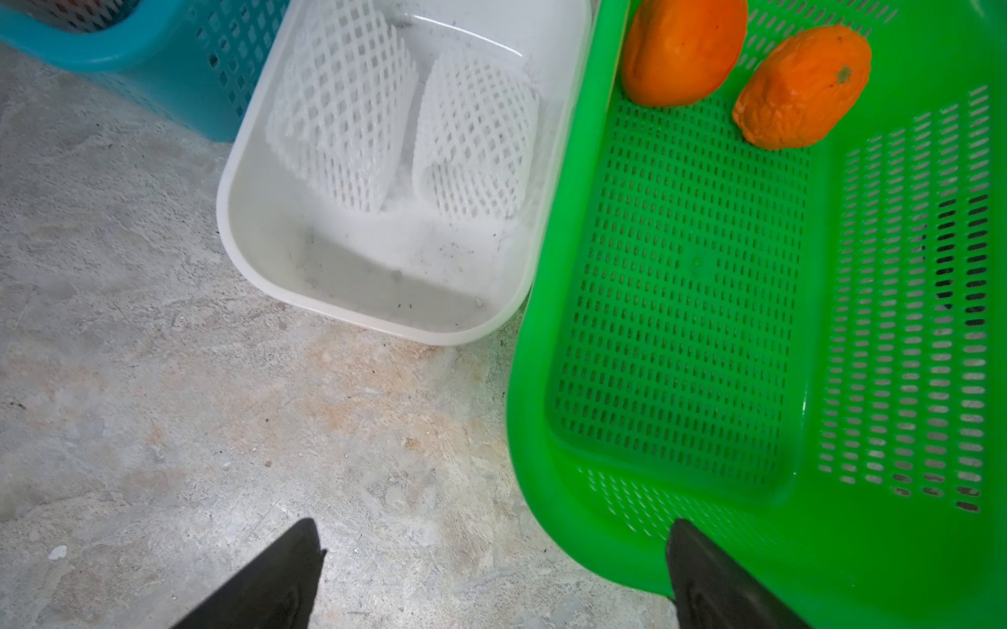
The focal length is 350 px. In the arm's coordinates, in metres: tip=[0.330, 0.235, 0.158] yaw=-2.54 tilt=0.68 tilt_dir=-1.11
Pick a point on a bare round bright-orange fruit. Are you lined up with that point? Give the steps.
Bare round bright-orange fruit: at (802, 90)
Where the gripper would land if it went straight down: (465, 462)
Error right in the image ≈ 0.217 m
Error up in the image ≈ 0.227 m
Image right, in the arm's axes = (cos(yaw), sin(yaw)) = (cos(-2.54), sin(-2.54)) = (-0.824, -0.566)
Image up, in the arm's axes = (-sin(yaw), cos(yaw)) = (0.566, -0.824)
Move = error right * image right + error up * image up = 0.217 * (-0.824, -0.566) + 0.227 * (0.566, -0.824) = (-0.050, -0.310) m
Target = tip + move = (0.330, 0.235) + (-0.050, -0.310) = (0.280, -0.075) m
Length of the move = sqrt((-0.050)^2 + (-0.310)^2) = 0.314 m
Lined up (within 0.02 m)? 0.314 >= 0.02, so no
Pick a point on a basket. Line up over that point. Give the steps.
Basket: at (763, 350)
Where the gripper would land if it went straight down: (465, 462)
Error right in the image ≈ 0.223 m
Error up in the image ≈ 0.074 m
Image right, in the arm's axes = (cos(yaw), sin(yaw)) = (cos(-2.54), sin(-2.54)) = (-0.824, -0.566)
Image up, in the arm's axes = (-sin(yaw), cos(yaw)) = (0.566, -0.824)
Move = error right * image right + error up * image up = 0.223 * (-0.824, -0.566) + 0.074 * (0.566, -0.824) = (-0.142, -0.187) m
Target = tip + move = (0.330, 0.235) + (-0.142, -0.187) = (0.188, 0.048) m
Length of the move = sqrt((-0.142)^2 + (-0.187)^2) = 0.235 m
Lined up already (within 0.02 m)? 0.235 >= 0.02, so no
